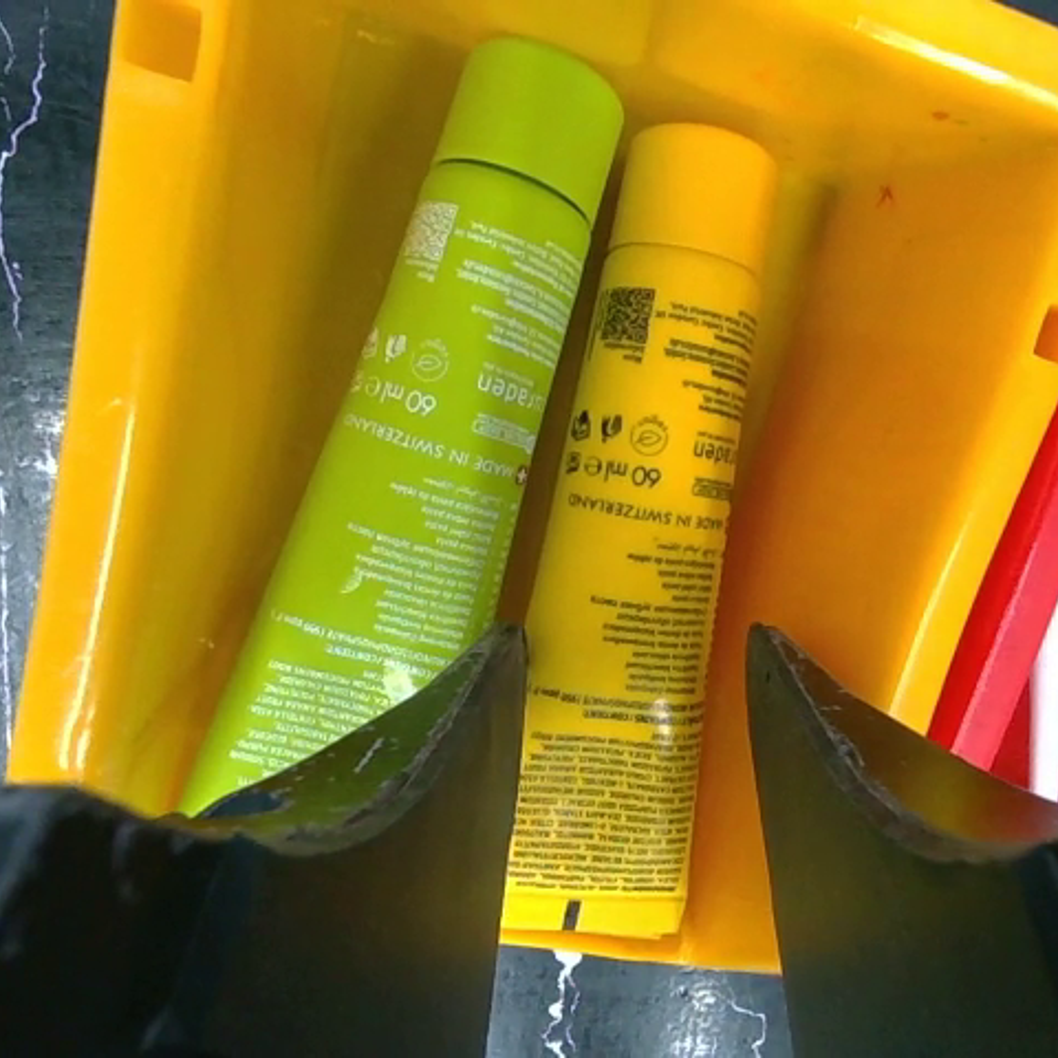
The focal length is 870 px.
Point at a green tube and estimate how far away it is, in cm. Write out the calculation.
Position in the image: (384, 585)
Edge pixels: (338, 418), (521, 489)
Size in pixels = √((521 - 338)² + (489 - 418)²) = 196 px
Physical size ≈ 3.2 cm
Distance = focal length × physical size / size in pixels = 870 × 3.2 / 196 = 14.2 cm
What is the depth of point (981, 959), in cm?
5.6
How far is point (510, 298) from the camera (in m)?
0.14
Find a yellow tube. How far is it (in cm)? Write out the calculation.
Position in the image: (620, 622)
Edge pixels: (584, 930), (685, 126)
Size in pixels = √((685 - 584)² + (930 - 126)²) = 810 px
Physical size ≈ 14.8 cm
Distance = focal length × physical size / size in pixels = 870 × 14.8 / 810 = 15.9 cm
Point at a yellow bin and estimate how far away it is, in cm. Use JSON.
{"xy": [962, 144], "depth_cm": 12.7}
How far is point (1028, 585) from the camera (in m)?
0.12
